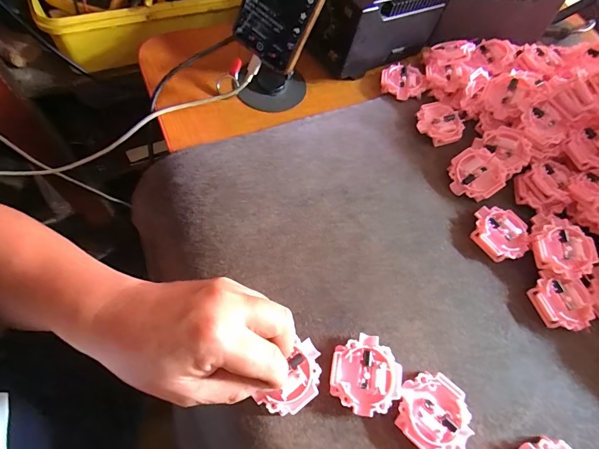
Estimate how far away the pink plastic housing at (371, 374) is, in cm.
26.7
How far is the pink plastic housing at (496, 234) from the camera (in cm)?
34.0
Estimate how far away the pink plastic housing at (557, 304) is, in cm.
31.6
